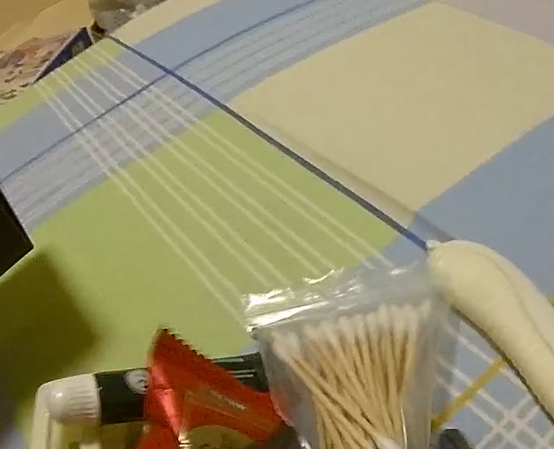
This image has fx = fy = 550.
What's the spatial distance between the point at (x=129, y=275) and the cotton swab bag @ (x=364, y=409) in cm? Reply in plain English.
That's roughly 13.9 centimetres.
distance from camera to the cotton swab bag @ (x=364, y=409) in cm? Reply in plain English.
Looks like 13.5 centimetres.
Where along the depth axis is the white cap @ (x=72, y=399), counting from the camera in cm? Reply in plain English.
I'd estimate 16.5 centimetres.
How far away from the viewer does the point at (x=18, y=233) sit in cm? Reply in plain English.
Somewhere near 18.3 centimetres.
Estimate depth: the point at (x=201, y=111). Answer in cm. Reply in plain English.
32.0 centimetres.
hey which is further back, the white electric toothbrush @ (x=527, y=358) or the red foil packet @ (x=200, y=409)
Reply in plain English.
The white electric toothbrush, it's more distant.
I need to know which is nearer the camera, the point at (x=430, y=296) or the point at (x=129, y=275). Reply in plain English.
The point at (x=430, y=296) is in front.
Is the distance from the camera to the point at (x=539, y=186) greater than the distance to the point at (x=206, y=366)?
Yes.
